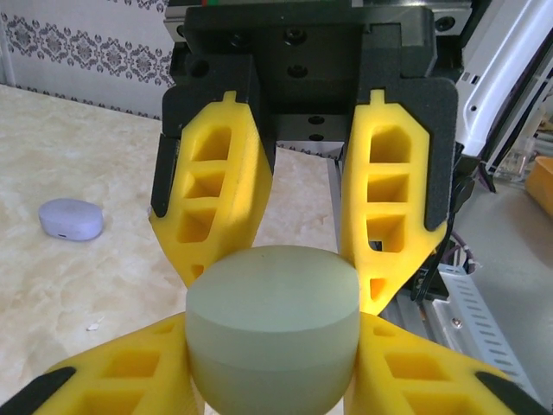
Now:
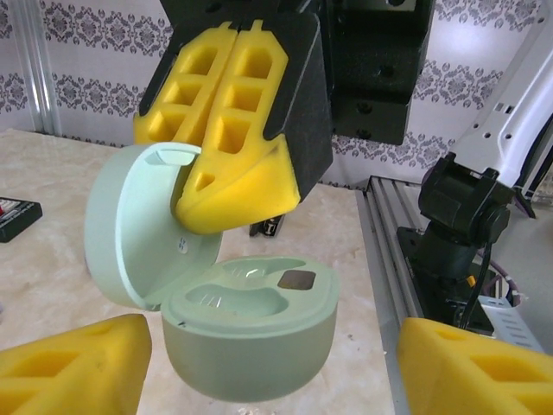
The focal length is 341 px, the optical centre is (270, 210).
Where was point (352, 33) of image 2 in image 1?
moved
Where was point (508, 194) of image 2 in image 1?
[472, 164]
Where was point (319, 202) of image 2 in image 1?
[290, 169]
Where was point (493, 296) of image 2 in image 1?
[451, 264]
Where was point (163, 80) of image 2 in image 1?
moved
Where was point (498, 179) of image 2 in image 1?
[464, 152]
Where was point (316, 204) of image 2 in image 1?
[287, 170]
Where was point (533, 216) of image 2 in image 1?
[494, 191]
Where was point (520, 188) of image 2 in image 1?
[484, 163]
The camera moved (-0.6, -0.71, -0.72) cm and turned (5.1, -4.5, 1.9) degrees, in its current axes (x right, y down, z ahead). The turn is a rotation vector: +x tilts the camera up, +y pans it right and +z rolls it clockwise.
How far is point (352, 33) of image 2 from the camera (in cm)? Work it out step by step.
Same point in image 1: it moved, so can't triangulate
Depth ≈ 11.9 cm
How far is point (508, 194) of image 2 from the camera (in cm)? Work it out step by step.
Same point in image 1: (472, 164)
Lens distortion: small
Without the rotation = (472, 164) rotated by (-5.1, 4.5, -1.9) degrees = (507, 186)
Shift in y = 186 - 194 = -8 px, too small to triangulate
Depth ≈ 34.8 cm
